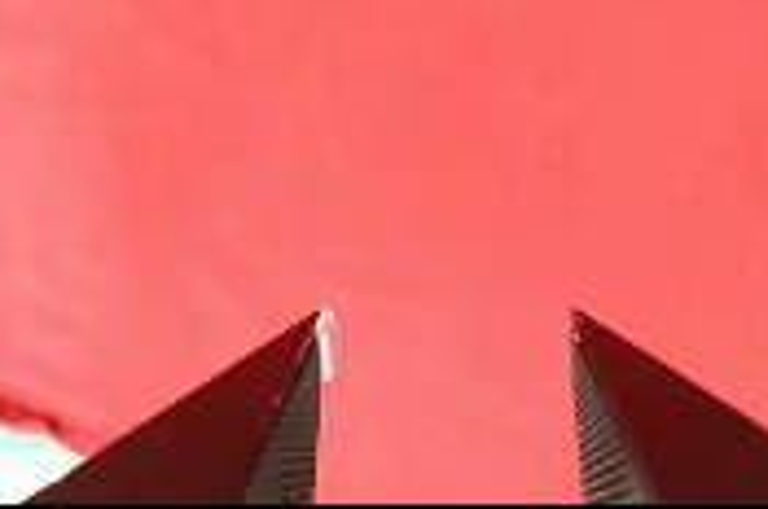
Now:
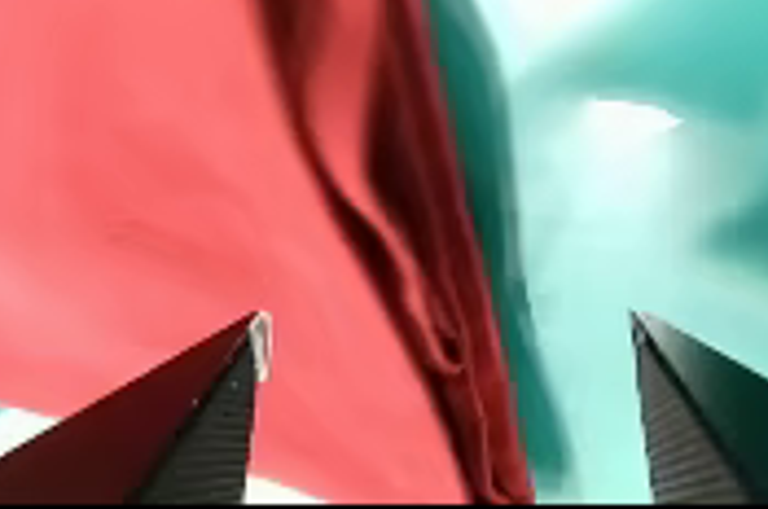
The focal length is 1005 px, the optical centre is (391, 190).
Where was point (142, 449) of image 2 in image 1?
on the gripper
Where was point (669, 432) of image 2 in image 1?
on the gripper
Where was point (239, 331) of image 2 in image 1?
on the gripper
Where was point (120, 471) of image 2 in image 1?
on the gripper
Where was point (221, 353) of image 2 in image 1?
on the gripper
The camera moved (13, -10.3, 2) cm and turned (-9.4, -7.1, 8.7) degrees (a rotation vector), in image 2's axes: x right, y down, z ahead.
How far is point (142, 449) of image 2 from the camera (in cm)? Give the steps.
Match in image 1: it moves with the camera, so can't triangulate
Estimated depth: about 11.5 cm
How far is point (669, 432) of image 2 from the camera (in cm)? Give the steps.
Match in image 1: it moves with the camera, so can't triangulate
Estimated depth: about 15.6 cm
